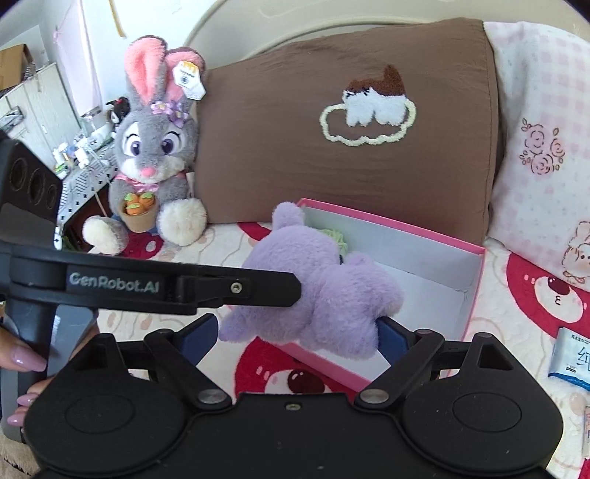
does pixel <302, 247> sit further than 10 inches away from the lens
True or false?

false

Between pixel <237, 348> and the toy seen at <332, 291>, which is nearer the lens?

the toy seen at <332, 291>

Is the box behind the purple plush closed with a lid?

No, it's open.

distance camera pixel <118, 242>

roughly 21.6 inches

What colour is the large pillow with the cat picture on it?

Brown.

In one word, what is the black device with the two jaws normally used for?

Gripping

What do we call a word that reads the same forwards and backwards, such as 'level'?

A word that reads the same in both directions is called a palindrome.

